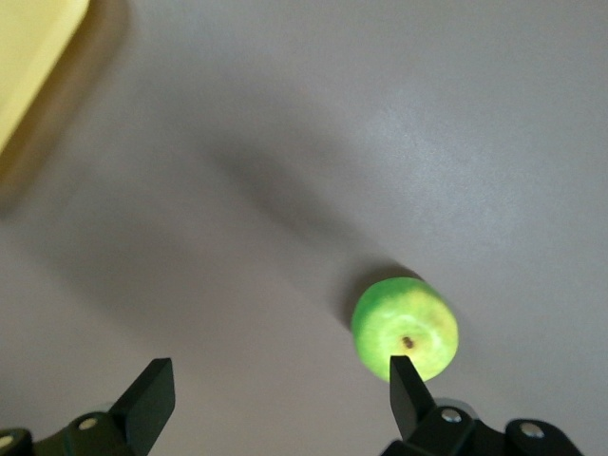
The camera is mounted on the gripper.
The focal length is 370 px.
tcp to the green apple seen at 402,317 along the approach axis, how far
9.3 cm.
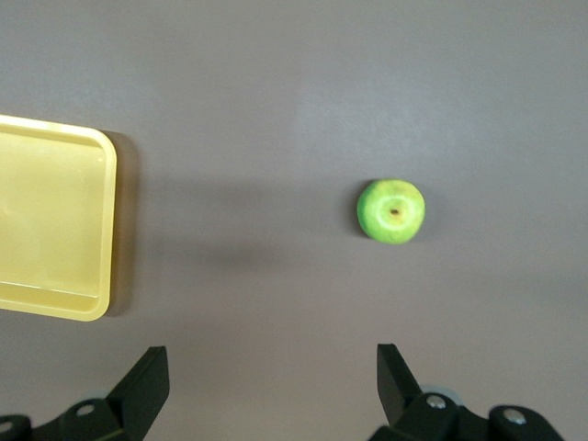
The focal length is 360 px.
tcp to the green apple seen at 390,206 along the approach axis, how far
24.6 cm.
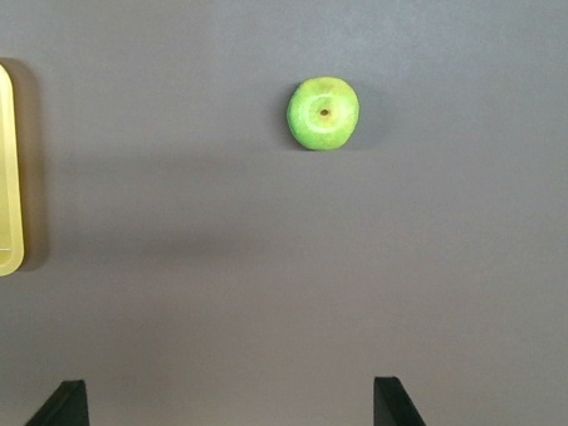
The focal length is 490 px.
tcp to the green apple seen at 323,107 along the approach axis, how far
35.0 cm.
